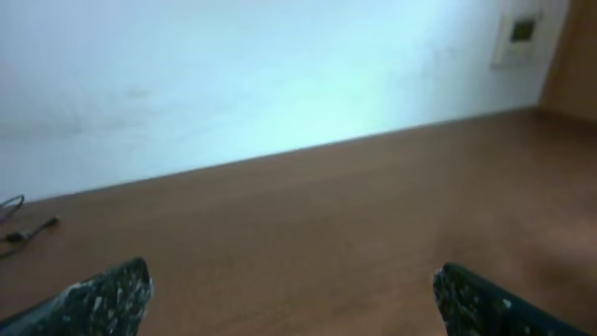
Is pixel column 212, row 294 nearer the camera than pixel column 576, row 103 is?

Yes.

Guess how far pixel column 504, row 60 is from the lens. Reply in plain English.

In this image, the depth of pixel column 504, row 60 is roughly 0.81 m.

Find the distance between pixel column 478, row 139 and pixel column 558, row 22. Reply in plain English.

Pixel column 478, row 139 and pixel column 558, row 22 are 0.43 m apart.

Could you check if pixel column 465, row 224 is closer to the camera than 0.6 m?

Yes.

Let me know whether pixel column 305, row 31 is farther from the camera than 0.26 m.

Yes.

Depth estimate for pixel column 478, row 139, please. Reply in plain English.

The camera is separated from pixel column 478, row 139 by 0.72 m.

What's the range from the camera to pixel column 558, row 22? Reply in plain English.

From where the picture was taken, pixel column 558, row 22 is about 0.82 m away.

